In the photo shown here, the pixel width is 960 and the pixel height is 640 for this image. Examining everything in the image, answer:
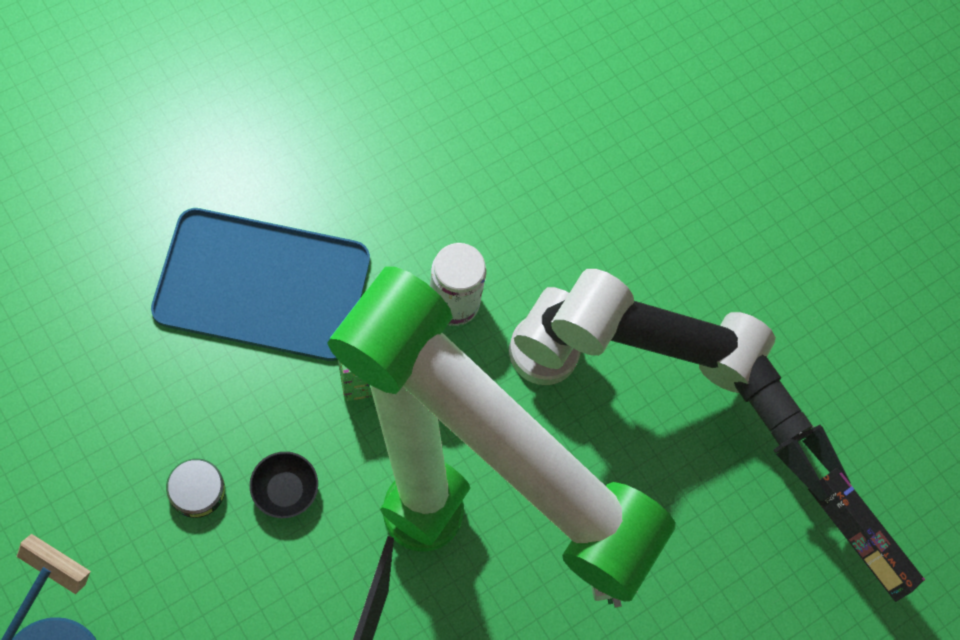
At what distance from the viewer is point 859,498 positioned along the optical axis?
193.7 cm

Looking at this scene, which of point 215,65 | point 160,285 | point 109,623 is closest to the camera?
point 109,623

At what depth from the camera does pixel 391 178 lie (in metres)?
2.21

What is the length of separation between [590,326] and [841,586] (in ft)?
1.96

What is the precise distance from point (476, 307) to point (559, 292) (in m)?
0.16

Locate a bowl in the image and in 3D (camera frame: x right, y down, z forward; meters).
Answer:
(283, 484), at (-0.300, 0.251, 1.997)

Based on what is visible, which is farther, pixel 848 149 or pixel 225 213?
pixel 848 149

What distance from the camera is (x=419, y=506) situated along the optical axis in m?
1.84

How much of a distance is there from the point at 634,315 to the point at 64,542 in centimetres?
90.6

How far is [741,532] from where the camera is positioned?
203.3 cm

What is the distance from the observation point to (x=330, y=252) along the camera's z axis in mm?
2145

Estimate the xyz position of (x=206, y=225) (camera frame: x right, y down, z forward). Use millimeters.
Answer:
(-448, -155, 2145)

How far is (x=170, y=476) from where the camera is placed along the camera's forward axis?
1.96m

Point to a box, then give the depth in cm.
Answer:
[868,536], 189.9 cm

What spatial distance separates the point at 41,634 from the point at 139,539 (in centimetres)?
18.9

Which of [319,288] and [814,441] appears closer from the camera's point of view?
[814,441]

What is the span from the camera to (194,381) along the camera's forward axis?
2.05 m

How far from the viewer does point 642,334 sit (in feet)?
6.22

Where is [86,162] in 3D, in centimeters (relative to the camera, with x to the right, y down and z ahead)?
(-65.3, -26.1, 217.2)
